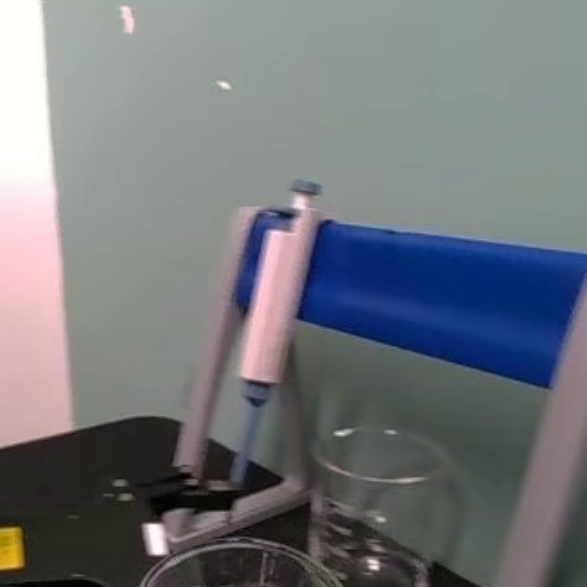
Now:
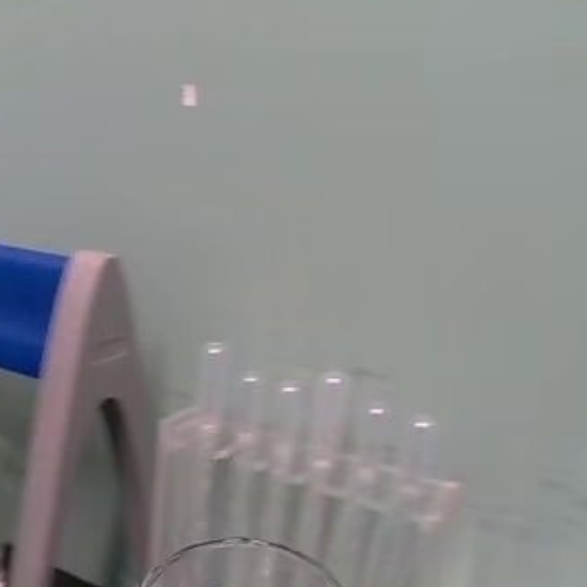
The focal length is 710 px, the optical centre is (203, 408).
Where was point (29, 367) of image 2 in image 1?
[534, 373]
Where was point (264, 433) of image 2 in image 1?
out of view
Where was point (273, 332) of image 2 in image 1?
out of view
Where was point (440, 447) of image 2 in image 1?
out of view
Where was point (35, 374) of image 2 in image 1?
[541, 381]
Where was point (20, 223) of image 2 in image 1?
[476, 221]
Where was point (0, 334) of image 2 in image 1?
[495, 337]
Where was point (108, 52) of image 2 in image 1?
out of view
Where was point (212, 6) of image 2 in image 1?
out of view
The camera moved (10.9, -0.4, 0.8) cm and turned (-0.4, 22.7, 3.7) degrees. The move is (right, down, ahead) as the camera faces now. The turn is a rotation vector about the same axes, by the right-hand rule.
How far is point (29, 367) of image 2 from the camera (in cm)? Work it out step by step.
In image 1: (534, 373)
Lens distortion: small
With the camera's turn undone = (534, 373) rotated by (0.4, -22.7, -3.7) degrees = (229, 361)
Disparity in x = 229 - 29 = 200 px
Pixels from centre = 229 - 203 = 26 px
Depth = (focal length · move right - pixels from centre · move ahead) / disparity = (710 · 10.9 - 26 · 0.8) / 200 = (7739 - 20.8) / 200 = 7718.2 / 200 = 38.6 cm
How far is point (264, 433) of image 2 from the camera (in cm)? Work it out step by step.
In image 1: out of view, so can't triangulate
Depth ≈ 38.2 cm
